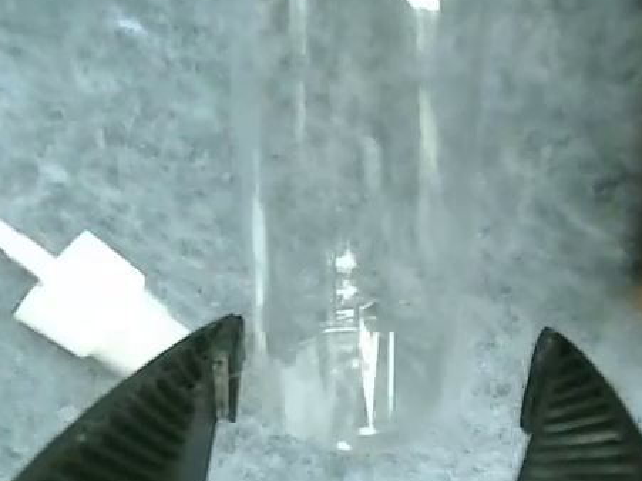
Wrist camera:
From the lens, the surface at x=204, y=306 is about 148mm away.
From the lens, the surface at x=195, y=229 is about 140mm away.
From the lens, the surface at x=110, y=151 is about 132mm away.
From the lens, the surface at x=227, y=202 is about 138mm away.
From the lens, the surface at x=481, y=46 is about 127mm away.
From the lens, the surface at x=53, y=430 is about 160mm away.
